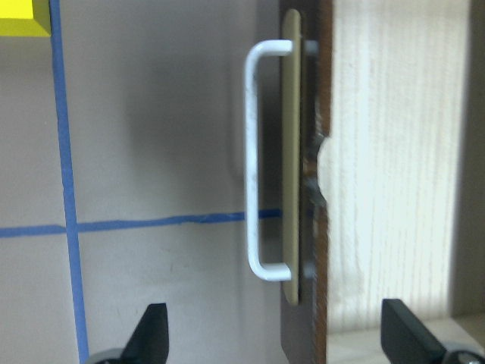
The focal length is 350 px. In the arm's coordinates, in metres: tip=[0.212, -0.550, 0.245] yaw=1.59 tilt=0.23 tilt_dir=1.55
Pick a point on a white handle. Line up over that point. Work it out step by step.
White handle: pixel (275, 48)
Spot straight below the gripper: (206, 210)
Error right in the picture ≈ 0.038 m
Error up in the picture ≈ 0.144 m
Picture right, in the arm's axes = (cos(yaw), sin(yaw)) = (cos(1.59), sin(1.59)) = (-0.019, 1.000)
Picture up, in the arm's axes = (-sin(yaw), cos(yaw)) = (-1.000, -0.019)
Move = error right × picture right + error up × picture up = 0.038 × (-0.019, 1.000) + 0.144 × (-1.000, -0.019) = (-0.145, 0.035) m
Goal = tip + move = (0.212, -0.550) + (-0.145, 0.035) = (0.067, -0.515) m
Length of the move = √((-0.145)² + 0.035²) = 0.149 m
Lined up before the move (within 0.02 m)? 0.149 ≥ 0.02, so no
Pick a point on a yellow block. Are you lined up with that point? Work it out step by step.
Yellow block: pixel (24, 18)
Spot straight below the gripper: (206, 210)
Error right in the picture ≈ -0.158 m
Error up in the picture ≈ 0.186 m
Picture right, in the arm's axes = (cos(yaw), sin(yaw)) = (cos(1.59), sin(1.59)) = (-0.019, 1.000)
Picture up, in the arm's axes = (-sin(yaw), cos(yaw)) = (-1.000, -0.019)
Move = error right × picture right + error up × picture up = -0.158 × (-0.019, 1.000) + 0.186 × (-1.000, -0.019) = (-0.183, -0.162) m
Goal = tip + move = (0.212, -0.550) + (-0.183, -0.162) = (0.029, -0.712) m
Length of the move = √((-0.183)² + (-0.162)²) = 0.244 m
Lined up (within 0.02 m)? 0.244 ≥ 0.02, so no
